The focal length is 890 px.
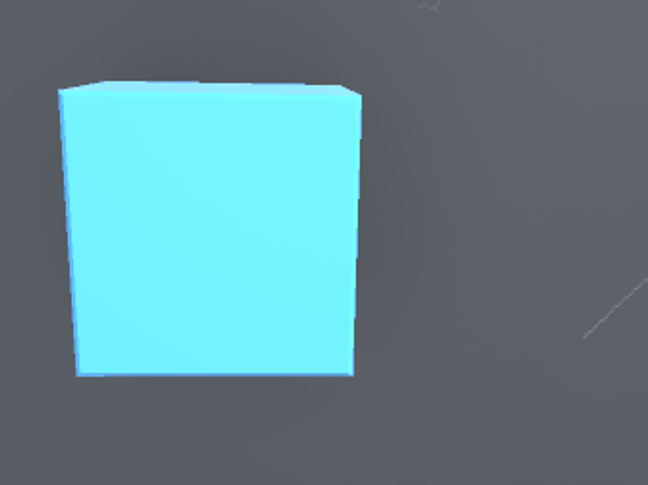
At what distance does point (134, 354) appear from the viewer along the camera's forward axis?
16.6 cm

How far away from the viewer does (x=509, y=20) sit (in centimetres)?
21.0

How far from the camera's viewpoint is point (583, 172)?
0.715 ft

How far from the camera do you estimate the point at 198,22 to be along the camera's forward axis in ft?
0.675

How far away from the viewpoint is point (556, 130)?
215 mm

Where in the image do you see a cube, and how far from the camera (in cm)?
[211,228], 16.2 cm
